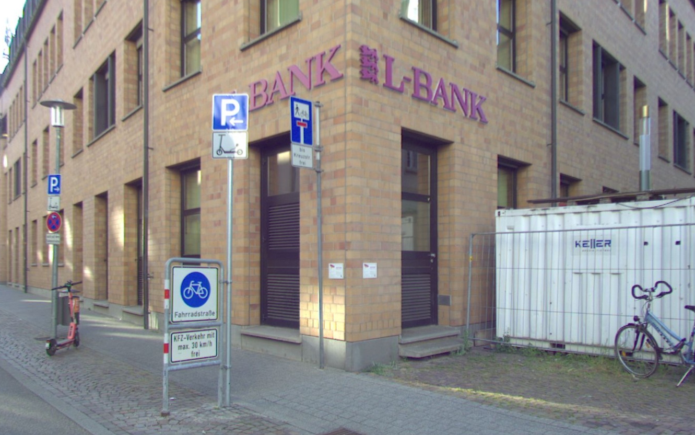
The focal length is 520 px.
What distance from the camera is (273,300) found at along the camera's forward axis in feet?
29.7

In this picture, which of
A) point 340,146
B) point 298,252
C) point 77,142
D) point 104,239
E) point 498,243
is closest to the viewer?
point 340,146

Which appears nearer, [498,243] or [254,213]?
[254,213]

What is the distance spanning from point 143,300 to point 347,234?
8130 mm

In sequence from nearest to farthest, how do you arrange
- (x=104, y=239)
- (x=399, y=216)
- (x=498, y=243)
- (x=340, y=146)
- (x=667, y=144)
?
(x=340, y=146), (x=399, y=216), (x=498, y=243), (x=104, y=239), (x=667, y=144)

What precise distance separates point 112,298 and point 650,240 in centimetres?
1279

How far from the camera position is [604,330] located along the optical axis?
8.03 m

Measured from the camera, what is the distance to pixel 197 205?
11624mm

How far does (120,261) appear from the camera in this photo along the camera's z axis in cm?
1365

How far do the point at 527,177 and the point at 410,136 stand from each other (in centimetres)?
379

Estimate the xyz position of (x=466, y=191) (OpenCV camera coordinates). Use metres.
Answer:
(2.09, -0.44, 9.41)

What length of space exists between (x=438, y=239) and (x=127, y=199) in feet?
28.2

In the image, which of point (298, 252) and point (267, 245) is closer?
point (298, 252)

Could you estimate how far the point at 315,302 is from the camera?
25.4 feet

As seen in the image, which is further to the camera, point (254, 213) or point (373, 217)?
point (254, 213)

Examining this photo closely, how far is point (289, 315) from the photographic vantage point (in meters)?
8.73

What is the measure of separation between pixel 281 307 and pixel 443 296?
287 cm

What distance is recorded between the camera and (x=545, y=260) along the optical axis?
28.5ft

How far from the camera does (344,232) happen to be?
7381 mm

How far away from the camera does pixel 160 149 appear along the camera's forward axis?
456 inches

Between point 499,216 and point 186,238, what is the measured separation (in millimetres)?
6602

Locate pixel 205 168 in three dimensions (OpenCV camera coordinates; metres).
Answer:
(-2.76, -0.93, 10.08)

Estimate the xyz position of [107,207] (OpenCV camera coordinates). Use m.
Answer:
(-7.55, -0.30, 16.07)
